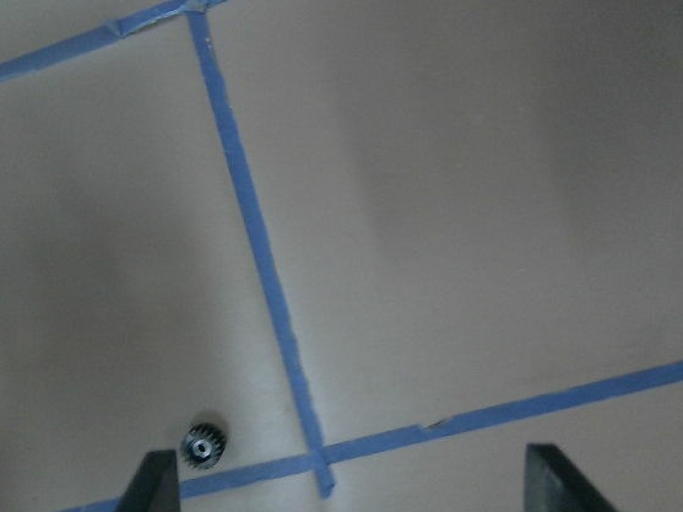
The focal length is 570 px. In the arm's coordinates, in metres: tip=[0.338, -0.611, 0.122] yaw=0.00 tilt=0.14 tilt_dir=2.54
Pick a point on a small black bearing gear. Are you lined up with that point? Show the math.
Small black bearing gear: at (206, 440)
Going straight down, the gripper lands at: (360, 359)
Error right in the image: about -0.082 m
Error up in the image: about -0.043 m
Image right, in the arm's axes = (cos(yaw), sin(yaw)) = (cos(0.00), sin(0.00)) = (1.000, 0.000)
Image up, in the arm's axes = (-sin(yaw), cos(yaw)) = (0.000, 1.000)
Move = error right * image right + error up * image up = -0.082 * (1.000, 0.000) + (-0.043) * (0.000, 1.000) = (-0.082, -0.043) m
Goal = tip + move = (0.338, -0.611) + (-0.082, -0.043) = (0.256, -0.654) m
Distance to move = sqrt((-0.082)^2 + (-0.043)^2) = 0.093 m
Lined up (within 0.02 m)? 0.093 >= 0.02, so no
